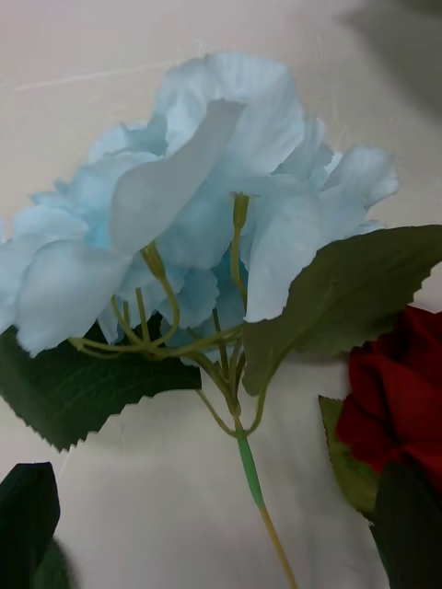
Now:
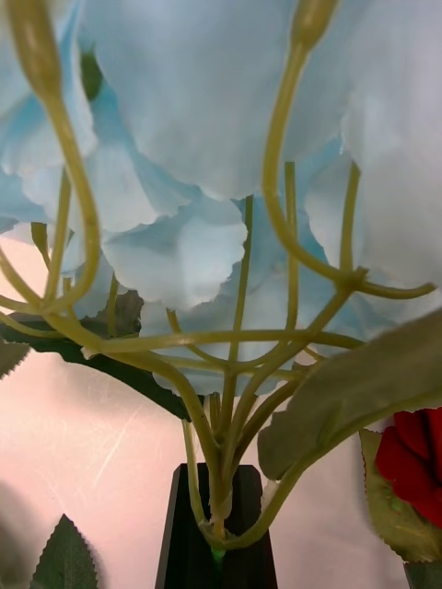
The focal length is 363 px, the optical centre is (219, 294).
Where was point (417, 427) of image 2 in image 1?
[372, 389]
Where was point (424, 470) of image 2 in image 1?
[382, 431]
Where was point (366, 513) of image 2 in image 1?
[337, 483]
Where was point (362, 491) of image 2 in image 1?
[330, 462]
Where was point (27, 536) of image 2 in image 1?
out of view
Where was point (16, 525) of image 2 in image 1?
out of view
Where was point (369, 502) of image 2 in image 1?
[335, 471]
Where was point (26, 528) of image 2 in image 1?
out of view
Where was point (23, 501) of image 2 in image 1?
out of view
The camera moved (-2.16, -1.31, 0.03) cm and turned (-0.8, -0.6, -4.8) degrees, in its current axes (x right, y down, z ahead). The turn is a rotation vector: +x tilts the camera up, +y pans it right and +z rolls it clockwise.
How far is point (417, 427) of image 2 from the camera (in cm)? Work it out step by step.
Same point in image 1: (372, 389)
Lens distortion: small
Corrected for the turn = (372, 389) rotated by (0.8, 0.6, 4.8) degrees = (368, 397)
Parallax in x = 368 - 417 = -49 px
Pixels from centre = 368 - 219 = 149 px
Depth = (focal length · move right - pixels from centre · move ahead) / parallax = (363 · (-2.16) - 149 · 0.03) / (-49) = (-784.08 - 4.47) / (-49) = -788.55 / (-49) = 16.1 cm
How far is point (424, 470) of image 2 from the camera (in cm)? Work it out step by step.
Same point in image 1: (382, 431)
Lens distortion: small
Corrected for the turn = (382, 431) rotated by (0.8, 0.6, 4.8) degrees = (374, 439)
Parallax in x = 374 - 424 = -50 px
Pixels from centre = 374 - 219 = 155 px
Depth = (focal length · move right - pixels from centre · move ahead) / parallax = (363 · (-2.16) - 155 · 0.03) / (-50) = (-784.08 - 4.65) / (-50) = -788.73 / (-50) = 15.8 cm
